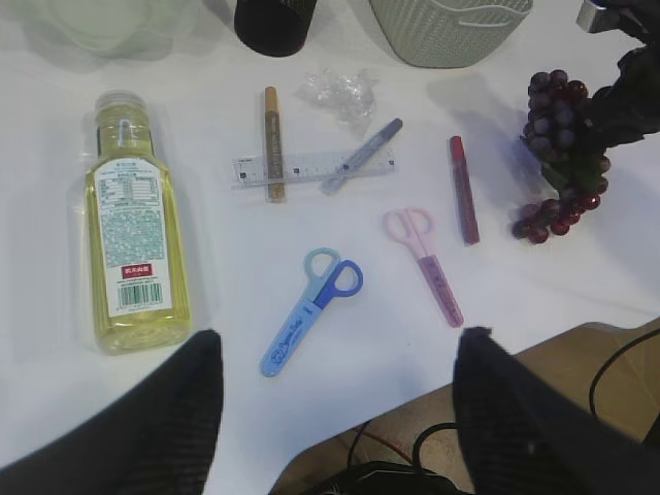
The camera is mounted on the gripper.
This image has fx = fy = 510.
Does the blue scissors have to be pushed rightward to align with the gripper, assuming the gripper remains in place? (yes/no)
Yes
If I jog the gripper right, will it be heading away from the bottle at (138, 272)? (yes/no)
Yes
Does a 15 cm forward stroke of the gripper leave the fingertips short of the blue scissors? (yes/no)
Yes
